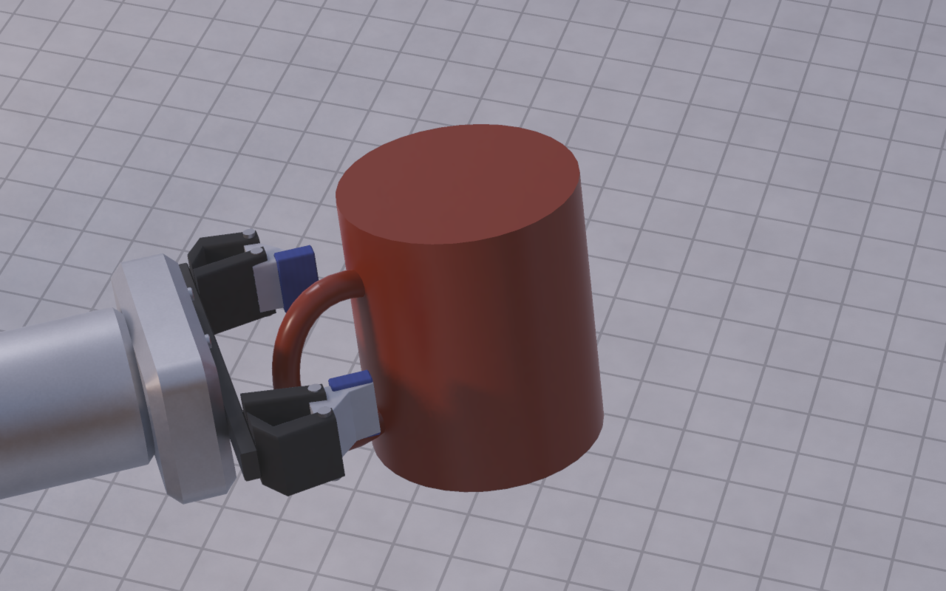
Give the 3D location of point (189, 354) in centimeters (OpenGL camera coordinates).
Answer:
(-9.5, -2.0, -94.2)

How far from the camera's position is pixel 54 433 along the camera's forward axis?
3.118ft

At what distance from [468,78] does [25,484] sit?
1841mm

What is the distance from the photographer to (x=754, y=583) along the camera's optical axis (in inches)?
89.45

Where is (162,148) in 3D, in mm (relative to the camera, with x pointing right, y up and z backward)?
(-297, 140, -2691)

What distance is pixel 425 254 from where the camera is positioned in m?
0.944

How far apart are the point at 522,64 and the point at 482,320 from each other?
1.851 m

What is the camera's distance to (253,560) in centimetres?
229.1

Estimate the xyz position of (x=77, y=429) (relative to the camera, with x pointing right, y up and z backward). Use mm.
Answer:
(-134, -45, -952)

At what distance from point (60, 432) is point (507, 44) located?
1897mm

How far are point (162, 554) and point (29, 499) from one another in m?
0.132

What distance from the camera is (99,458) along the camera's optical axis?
0.961 m

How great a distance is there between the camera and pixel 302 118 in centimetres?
272.6

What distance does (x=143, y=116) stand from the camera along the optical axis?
2729 mm

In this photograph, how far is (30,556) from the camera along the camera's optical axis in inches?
90.30

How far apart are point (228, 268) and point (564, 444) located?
13.8 centimetres

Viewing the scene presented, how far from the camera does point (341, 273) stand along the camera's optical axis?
969 mm

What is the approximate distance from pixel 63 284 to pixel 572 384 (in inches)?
63.36
